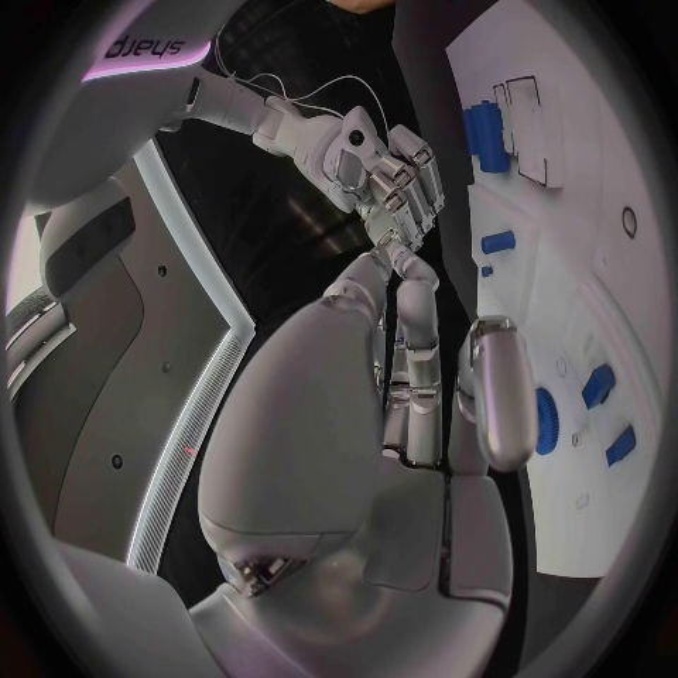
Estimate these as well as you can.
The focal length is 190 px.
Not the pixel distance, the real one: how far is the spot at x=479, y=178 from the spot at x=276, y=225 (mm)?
1270

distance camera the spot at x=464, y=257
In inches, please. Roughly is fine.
16

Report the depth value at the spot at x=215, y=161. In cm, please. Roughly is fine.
91

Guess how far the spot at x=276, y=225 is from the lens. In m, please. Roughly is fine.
1.19

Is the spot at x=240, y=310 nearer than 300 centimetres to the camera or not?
Yes.

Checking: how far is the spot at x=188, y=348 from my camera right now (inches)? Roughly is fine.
49

